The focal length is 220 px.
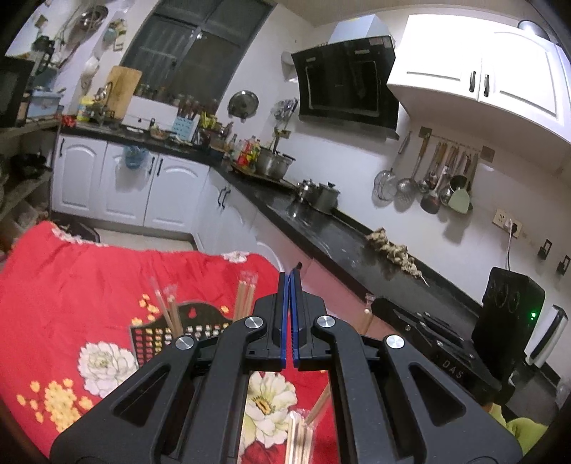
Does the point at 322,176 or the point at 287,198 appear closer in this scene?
the point at 287,198

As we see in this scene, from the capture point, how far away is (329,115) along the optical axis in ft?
4.368

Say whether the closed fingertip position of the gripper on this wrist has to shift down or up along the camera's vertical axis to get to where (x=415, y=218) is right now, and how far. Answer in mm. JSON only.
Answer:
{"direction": "up", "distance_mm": 78}

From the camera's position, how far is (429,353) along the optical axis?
4.51 inches

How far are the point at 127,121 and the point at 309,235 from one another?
1892mm

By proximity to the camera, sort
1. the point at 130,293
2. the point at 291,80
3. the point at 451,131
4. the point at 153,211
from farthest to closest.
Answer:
the point at 291,80, the point at 153,211, the point at 451,131, the point at 130,293

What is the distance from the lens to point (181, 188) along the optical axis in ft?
4.898

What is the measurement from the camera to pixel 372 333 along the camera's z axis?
1.574 ft

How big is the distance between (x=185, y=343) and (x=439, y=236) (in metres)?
1.072

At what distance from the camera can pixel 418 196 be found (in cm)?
92.9

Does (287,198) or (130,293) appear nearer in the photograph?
(130,293)

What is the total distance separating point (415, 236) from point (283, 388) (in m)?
0.910

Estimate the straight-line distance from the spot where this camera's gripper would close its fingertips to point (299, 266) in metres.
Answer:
0.592

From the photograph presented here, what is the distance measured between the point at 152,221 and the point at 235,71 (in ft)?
5.258

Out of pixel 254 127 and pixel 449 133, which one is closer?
pixel 449 133

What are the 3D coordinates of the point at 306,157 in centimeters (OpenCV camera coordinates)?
(16.2, -52.2, 159.8)

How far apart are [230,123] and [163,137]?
67.6 centimetres

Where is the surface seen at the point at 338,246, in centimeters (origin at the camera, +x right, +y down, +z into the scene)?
(18.2, 6.4, 73.6)

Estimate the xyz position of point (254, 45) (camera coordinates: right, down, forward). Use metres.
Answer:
(-0.312, -1.852, 1.660)

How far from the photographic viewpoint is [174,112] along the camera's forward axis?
1628 mm

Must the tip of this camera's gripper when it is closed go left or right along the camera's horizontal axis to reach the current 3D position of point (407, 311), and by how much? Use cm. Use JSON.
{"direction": "right", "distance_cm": 10.5}

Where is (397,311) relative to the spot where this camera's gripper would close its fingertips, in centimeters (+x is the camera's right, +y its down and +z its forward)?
(9.5, 3.7, 2.9)

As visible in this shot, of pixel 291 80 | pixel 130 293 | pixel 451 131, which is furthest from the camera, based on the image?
pixel 291 80

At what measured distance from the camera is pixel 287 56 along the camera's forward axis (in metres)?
1.812

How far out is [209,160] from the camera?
1522 millimetres

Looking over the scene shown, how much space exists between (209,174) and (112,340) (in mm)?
1461

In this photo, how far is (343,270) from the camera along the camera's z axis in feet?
1.811
